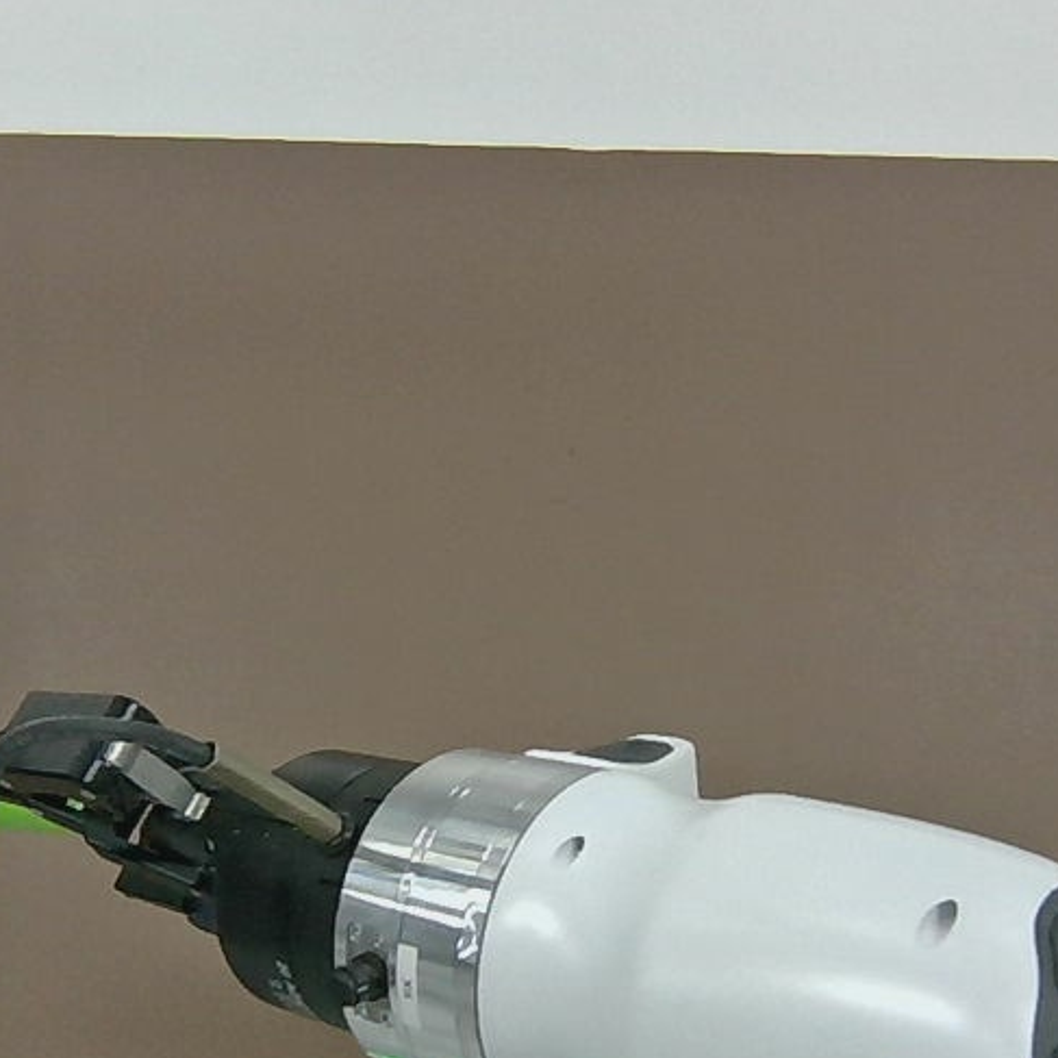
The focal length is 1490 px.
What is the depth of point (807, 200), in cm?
92.9
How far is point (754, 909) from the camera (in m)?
0.30
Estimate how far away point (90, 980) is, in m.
0.85
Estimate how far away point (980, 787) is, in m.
0.88
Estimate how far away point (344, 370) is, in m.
0.92
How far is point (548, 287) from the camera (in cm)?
92.7
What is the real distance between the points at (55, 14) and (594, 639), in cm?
52.6
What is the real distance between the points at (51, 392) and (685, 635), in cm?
41.4
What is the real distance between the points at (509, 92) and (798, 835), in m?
0.76
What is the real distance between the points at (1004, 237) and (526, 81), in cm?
31.6
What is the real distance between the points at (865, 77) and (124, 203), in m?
0.47
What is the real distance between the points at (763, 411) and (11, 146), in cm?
49.6
